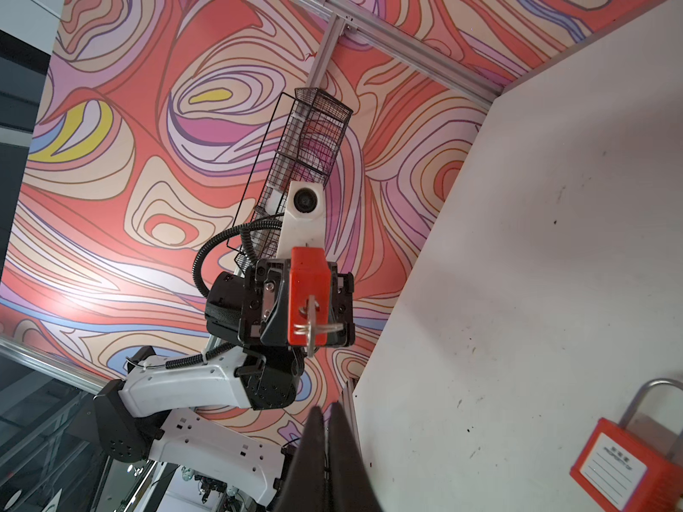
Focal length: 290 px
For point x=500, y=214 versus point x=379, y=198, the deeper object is point x=379, y=198.
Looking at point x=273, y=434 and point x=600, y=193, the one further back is point x=273, y=434.
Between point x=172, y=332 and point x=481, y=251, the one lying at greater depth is point x=172, y=332.
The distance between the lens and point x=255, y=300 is 25 cm.
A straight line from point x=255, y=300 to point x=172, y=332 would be 63 cm long.
